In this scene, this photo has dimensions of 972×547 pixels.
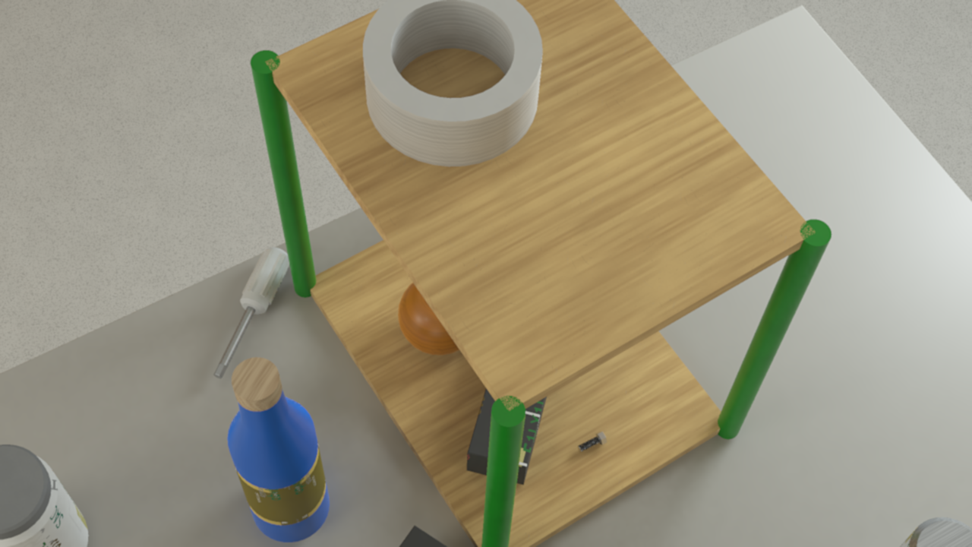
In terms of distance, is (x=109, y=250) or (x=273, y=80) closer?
(x=273, y=80)

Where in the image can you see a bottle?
[276,455]

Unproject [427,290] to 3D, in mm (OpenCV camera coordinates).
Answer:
(-35, 10, 823)

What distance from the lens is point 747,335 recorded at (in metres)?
1.157

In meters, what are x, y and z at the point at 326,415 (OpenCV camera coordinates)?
(-0.128, 0.113, 1.112)

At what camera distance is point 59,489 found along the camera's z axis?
976mm

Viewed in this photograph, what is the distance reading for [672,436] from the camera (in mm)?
1099

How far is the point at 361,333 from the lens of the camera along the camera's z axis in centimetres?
113.6

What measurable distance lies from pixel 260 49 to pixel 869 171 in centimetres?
147.1

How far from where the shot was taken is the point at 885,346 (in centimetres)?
115.5

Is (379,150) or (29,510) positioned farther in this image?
(29,510)

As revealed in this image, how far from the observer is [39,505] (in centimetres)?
94.5

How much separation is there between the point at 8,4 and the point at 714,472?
1866mm

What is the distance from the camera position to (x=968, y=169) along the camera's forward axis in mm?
2386

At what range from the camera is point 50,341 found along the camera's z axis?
218.0cm

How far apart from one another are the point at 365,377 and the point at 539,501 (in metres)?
0.175

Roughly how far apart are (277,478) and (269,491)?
2.6 centimetres

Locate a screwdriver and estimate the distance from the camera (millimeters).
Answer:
(257, 297), 1136 millimeters

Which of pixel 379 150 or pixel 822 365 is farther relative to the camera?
pixel 822 365
